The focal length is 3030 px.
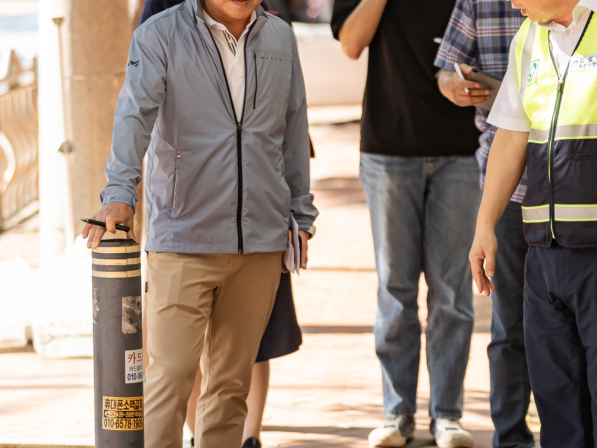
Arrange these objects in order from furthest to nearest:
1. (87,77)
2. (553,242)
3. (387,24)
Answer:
(87,77) → (387,24) → (553,242)

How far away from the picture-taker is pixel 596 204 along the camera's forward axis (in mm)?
8838

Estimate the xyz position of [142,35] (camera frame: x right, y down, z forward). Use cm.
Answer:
(-48, -58, 931)

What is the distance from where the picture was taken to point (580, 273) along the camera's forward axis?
8949 millimetres

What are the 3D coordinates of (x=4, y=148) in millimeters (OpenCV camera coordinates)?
(-2446, -631, 25307)

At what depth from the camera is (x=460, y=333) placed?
39.9 ft

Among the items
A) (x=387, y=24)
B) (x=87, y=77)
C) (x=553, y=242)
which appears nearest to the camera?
(x=553, y=242)

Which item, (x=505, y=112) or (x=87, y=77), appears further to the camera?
(x=87, y=77)

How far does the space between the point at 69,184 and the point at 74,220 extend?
0.76 feet

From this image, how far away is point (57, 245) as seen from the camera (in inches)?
650

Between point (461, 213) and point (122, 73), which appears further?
point (122, 73)

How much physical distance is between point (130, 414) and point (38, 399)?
17.1 feet

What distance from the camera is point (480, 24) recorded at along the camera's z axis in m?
11.2

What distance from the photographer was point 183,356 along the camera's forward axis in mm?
9409

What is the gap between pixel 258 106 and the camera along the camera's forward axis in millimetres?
9454

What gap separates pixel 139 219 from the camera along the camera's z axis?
16.4 metres

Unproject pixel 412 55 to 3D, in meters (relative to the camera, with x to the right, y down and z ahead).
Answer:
(0.45, -0.67, 12.01)

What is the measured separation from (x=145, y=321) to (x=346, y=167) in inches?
808

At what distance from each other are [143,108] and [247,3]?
1.68 ft

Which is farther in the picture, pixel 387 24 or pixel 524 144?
pixel 387 24

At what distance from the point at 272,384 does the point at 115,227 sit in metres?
6.17

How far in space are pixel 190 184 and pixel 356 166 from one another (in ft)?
69.7

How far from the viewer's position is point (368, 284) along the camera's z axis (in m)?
19.8
